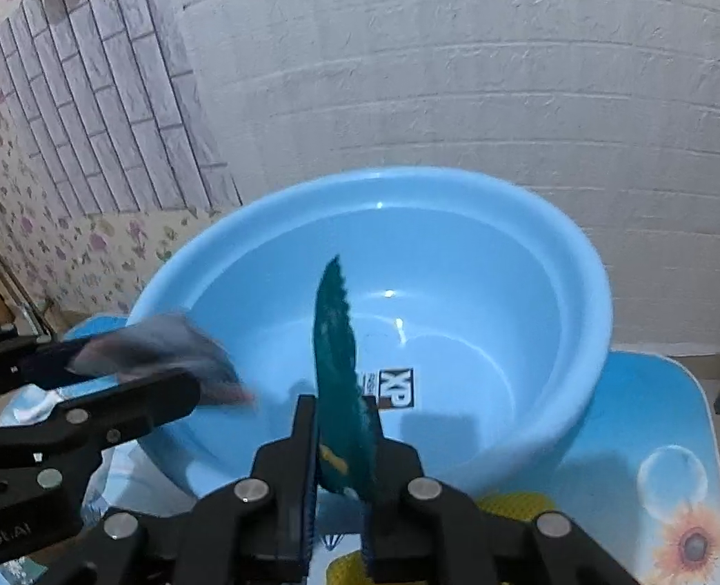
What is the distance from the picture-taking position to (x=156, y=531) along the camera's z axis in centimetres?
6.5

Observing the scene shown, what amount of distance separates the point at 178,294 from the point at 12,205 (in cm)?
128.8

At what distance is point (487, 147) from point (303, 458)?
23.82 inches

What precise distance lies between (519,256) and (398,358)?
0.347 ft

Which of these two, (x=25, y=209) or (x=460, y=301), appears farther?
(x=25, y=209)

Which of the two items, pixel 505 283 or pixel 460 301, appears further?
pixel 460 301

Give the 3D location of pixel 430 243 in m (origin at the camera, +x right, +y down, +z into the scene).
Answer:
(0.051, -0.035, 0.300)

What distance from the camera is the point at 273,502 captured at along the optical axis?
0.078 metres

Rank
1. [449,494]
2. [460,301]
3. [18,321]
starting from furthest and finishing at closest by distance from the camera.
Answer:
[18,321]
[460,301]
[449,494]

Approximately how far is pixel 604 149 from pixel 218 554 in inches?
26.55

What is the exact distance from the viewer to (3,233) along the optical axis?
113.1 cm

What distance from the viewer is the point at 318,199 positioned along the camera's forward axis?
31.0 centimetres

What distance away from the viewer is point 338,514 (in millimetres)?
121

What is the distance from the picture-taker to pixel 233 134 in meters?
0.693

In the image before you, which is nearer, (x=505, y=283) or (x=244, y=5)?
(x=505, y=283)

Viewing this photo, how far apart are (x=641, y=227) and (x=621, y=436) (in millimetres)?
543

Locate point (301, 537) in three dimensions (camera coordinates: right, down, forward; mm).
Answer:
(-11, 47, 71)

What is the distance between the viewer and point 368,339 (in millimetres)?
303

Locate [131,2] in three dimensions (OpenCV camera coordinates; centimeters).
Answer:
(-39.5, -51.8, 53.6)

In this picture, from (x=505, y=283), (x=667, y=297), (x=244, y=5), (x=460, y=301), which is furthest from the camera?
(x=667, y=297)

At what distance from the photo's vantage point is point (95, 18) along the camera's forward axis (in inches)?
22.21

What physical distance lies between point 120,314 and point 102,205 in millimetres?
443

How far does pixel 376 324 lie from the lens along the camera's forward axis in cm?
31.3
